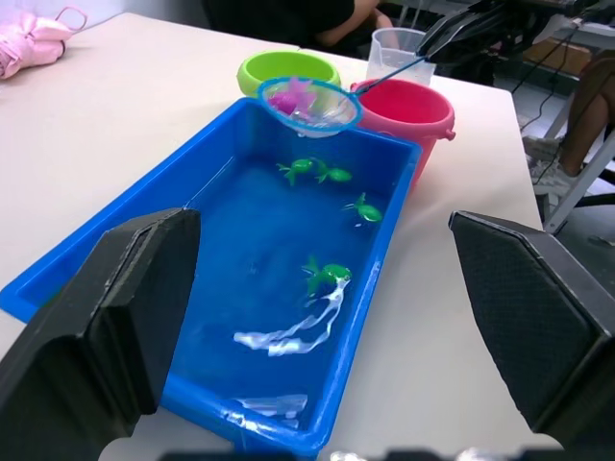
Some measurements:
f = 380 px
### What's the depth of point (215, 177) in this frame? Answer in a sentence.
Point (215, 177) sits 14.6 inches from the camera.

### How far away does point (516, 175) sit from the point where this was shot? Answer in a sentence.
From the lens, point (516, 175) is about 18.6 inches away.

### What's the distance to point (432, 205) from the camera position? Answer in a sentence.
The estimated depth of point (432, 205) from the camera is 15.8 inches.

### Who is nearer to the camera, point (434, 38) or point (160, 231)? Answer in a sentence.
In the comparison between point (434, 38) and point (160, 231), the closer to the camera is point (160, 231).

